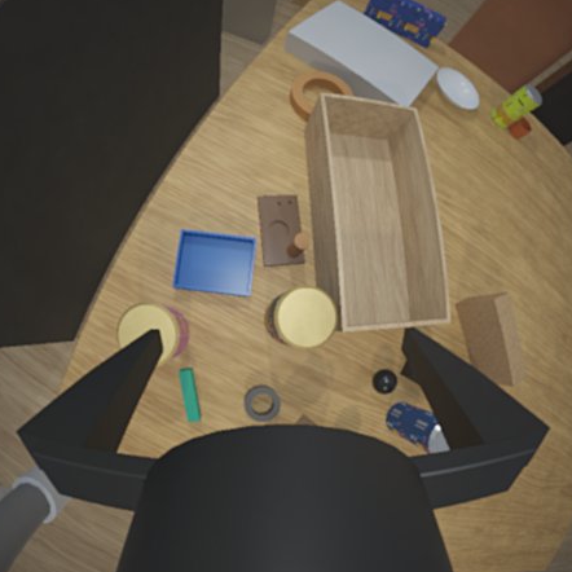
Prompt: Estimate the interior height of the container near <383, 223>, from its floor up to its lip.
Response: 10.1cm

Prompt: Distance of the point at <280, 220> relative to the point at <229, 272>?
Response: 10.6cm

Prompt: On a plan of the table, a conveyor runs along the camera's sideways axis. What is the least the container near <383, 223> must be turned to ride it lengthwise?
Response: 87 deg

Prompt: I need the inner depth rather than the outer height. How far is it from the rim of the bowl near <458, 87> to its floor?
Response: 3.0cm

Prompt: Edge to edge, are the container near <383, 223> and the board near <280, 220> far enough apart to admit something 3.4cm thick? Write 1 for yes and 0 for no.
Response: 0

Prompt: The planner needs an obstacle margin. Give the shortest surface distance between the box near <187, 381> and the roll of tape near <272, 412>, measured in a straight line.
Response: 6.3cm

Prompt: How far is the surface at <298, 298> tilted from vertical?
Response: 89 deg

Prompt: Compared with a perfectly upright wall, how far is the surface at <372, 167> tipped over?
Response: 90 deg

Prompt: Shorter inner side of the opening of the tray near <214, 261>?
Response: 7.5cm

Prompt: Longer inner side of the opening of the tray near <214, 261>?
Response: 10.0cm

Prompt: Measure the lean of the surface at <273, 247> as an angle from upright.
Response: 89 deg

